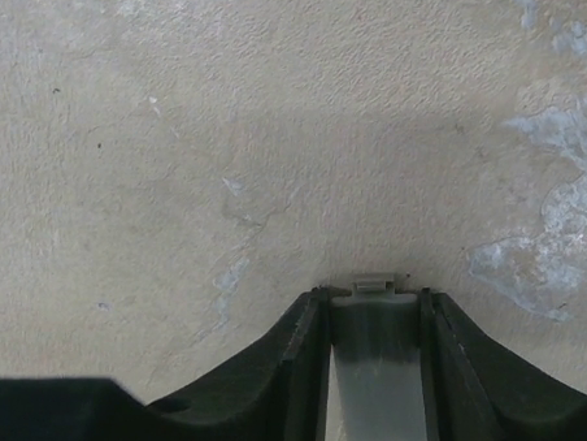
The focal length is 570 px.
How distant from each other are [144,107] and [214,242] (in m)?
0.038

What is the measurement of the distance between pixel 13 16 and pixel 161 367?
3.91 inches

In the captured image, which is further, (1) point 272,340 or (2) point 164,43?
(2) point 164,43

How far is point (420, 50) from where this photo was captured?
12.8 cm

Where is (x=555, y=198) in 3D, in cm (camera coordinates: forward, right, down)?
(13.4, 6.6, -0.5)

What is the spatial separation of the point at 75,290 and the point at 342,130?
3.43 inches

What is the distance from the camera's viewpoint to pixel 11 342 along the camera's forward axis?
0.177 metres

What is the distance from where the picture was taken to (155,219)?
155 mm

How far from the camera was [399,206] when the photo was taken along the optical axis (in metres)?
0.142

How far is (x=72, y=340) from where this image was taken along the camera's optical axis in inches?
6.83

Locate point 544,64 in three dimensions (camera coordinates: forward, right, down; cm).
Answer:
(12.3, 5.9, -3.7)

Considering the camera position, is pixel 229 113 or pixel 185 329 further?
pixel 185 329

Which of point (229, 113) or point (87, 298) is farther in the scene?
point (87, 298)

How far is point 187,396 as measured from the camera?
0.274 feet

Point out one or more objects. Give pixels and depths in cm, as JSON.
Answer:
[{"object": "narrow grey cover strip", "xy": [378, 381], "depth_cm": 15.4}]

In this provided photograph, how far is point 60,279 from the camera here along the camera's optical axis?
167mm

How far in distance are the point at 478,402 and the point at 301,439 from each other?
0.031 meters

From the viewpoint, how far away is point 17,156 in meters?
0.155
